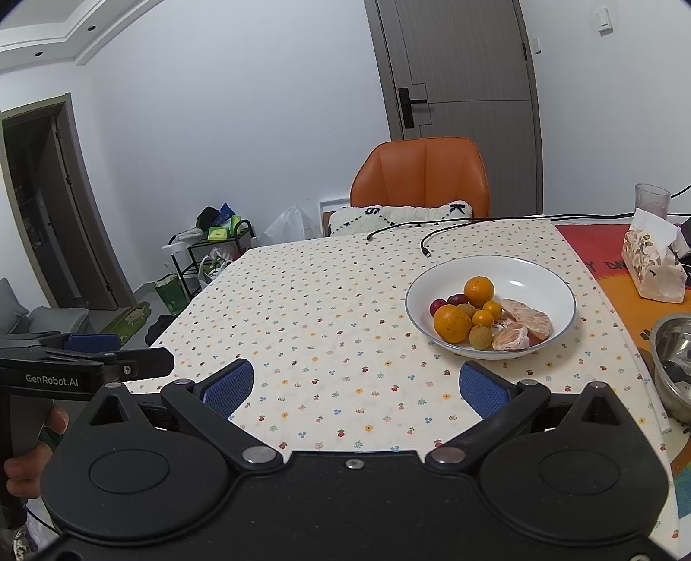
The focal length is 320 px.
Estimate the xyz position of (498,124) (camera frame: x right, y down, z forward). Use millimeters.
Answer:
(805, -904, 1530)

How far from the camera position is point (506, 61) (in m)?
1.32

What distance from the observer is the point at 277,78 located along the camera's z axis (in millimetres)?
1584

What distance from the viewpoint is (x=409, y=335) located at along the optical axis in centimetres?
38.4

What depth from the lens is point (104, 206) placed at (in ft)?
6.83

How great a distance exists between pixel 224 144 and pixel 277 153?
38.6 cm

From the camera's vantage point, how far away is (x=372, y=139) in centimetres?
171.5

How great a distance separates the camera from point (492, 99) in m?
1.46

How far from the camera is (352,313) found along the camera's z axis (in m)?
0.45

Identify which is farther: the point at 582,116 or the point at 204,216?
the point at 204,216

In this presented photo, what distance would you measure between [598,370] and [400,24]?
1852 mm

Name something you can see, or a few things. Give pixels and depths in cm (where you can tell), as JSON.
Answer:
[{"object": "black cable", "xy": [425, 252]}, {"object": "orange chair", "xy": [421, 177], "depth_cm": 101.9}, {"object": "steel bowl", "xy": [671, 362]}, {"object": "open dark doorway", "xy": [39, 207]}, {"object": "patterned tissue pack", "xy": [654, 263]}, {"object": "clear glass", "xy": [651, 199]}]

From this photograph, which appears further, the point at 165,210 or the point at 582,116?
the point at 165,210

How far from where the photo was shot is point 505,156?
1.61 meters

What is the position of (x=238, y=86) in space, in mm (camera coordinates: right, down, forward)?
(-726, -1232, 1624)

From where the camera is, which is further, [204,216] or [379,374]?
[204,216]

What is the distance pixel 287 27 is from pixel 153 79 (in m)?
1.06

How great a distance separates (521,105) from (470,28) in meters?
0.53
